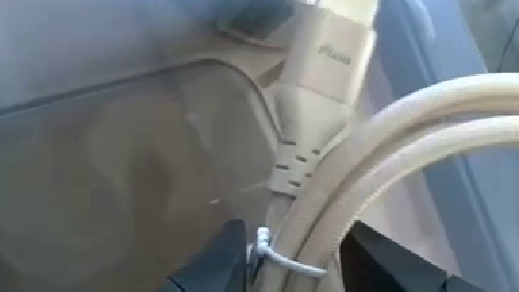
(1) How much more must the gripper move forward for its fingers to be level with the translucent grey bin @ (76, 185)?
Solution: 25 millimeters
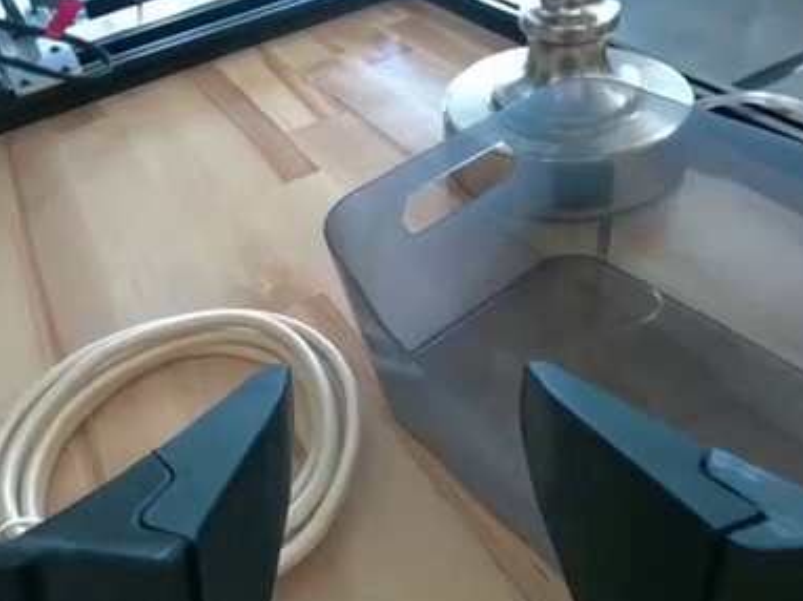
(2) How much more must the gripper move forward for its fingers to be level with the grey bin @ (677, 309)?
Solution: 168 millimeters
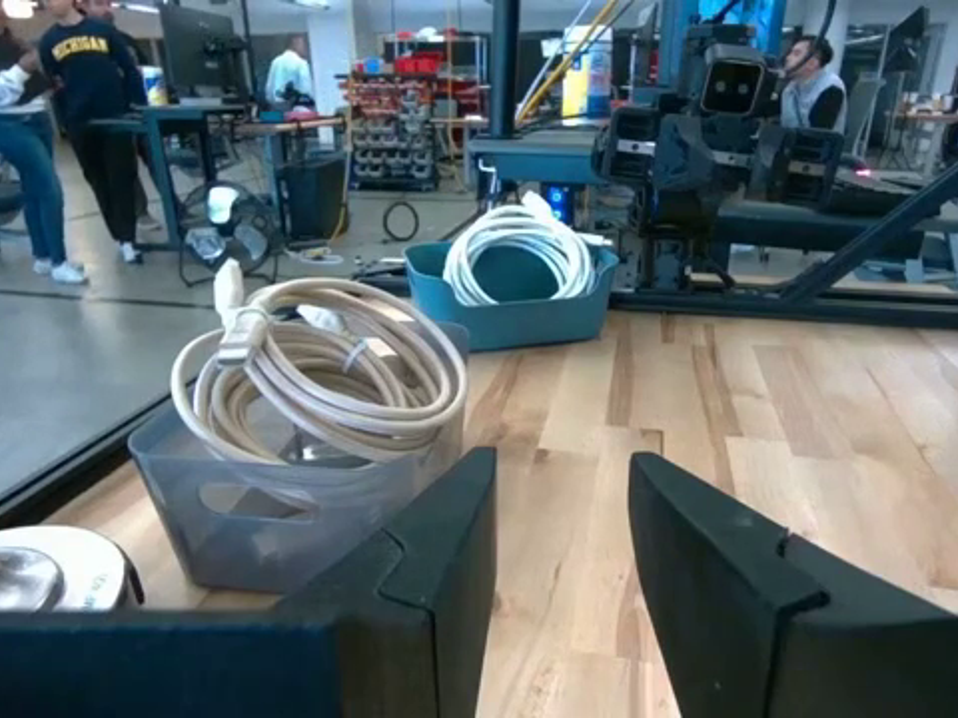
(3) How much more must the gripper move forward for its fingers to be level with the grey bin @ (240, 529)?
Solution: 176 millimeters
